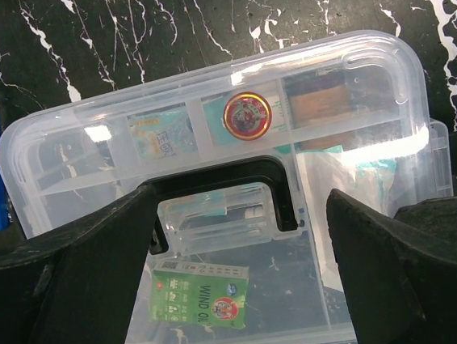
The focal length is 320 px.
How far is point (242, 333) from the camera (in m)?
0.185
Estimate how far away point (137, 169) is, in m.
0.158
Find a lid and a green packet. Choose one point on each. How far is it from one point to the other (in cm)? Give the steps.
Lid: at (331, 108), depth ≈ 14.3 cm
Green packet: at (193, 292), depth ≈ 17.9 cm
Gap across the image ≈ 12.0 cm
Depth gap = 17.9 − 14.3 = 3.6 cm
Total distance = √(gap across the image² + depth gap²) = √(12.0² + 3.6²) = 12.5 cm
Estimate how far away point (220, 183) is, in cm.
15.5
